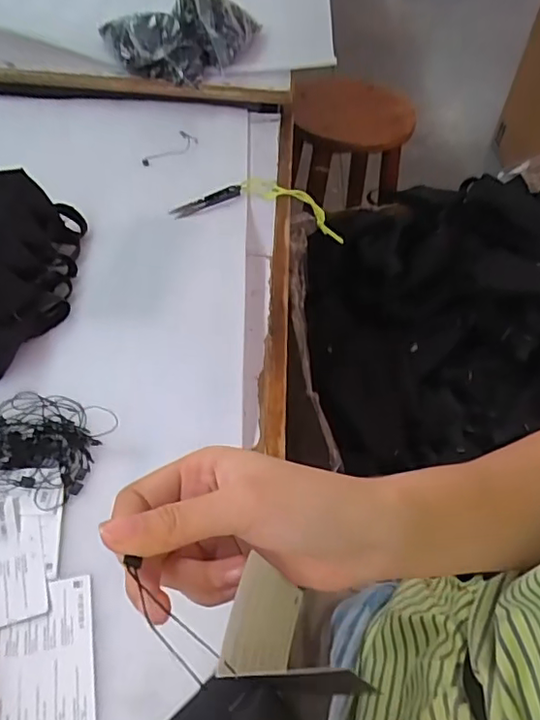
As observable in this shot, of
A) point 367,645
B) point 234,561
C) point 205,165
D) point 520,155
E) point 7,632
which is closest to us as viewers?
point 234,561

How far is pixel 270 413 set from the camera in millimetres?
508

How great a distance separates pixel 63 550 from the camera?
0.402 metres

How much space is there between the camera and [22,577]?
0.386m

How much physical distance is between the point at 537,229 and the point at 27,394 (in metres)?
0.831

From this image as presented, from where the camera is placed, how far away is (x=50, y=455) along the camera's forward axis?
0.446 metres

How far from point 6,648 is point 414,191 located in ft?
3.219

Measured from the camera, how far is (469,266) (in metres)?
0.920

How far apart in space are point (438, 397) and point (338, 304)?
0.215 m

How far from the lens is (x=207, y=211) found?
0.675 metres

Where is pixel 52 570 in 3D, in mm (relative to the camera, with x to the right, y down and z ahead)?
(-151, 147, 389)

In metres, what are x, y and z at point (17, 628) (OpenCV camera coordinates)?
(-0.165, 0.176, 0.363)

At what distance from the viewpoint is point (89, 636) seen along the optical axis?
1.195 ft

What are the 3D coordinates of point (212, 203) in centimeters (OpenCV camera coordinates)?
(-6.8, -18.4, 69.3)

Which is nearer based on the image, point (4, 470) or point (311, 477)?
point (311, 477)

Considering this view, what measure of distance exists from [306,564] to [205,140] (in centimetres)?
70.7

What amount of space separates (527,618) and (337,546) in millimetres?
120

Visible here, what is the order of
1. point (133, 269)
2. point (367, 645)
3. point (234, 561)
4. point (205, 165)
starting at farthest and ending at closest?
point (205, 165)
point (133, 269)
point (367, 645)
point (234, 561)

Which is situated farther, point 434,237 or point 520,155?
point 520,155

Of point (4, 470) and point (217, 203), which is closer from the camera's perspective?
point (4, 470)

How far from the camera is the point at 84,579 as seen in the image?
38.8 cm

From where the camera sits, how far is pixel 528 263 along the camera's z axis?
0.904m

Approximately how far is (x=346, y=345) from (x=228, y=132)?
1.182 ft
